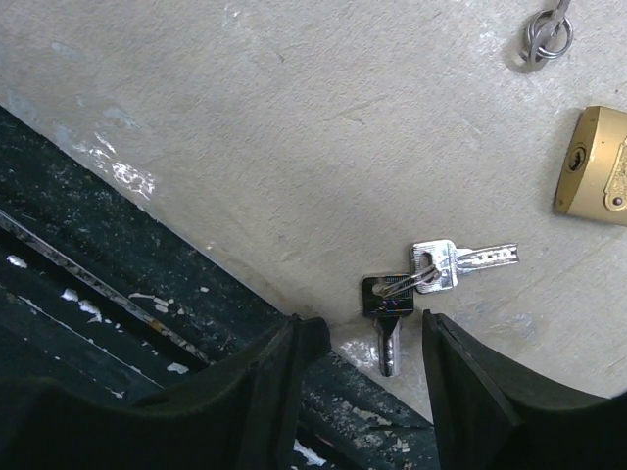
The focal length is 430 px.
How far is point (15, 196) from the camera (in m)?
0.139
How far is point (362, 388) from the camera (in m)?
0.178
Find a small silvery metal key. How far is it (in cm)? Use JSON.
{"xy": [456, 261], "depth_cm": 15.2}
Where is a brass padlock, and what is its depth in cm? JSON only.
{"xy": [623, 144], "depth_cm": 13.9}
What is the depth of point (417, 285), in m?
0.151
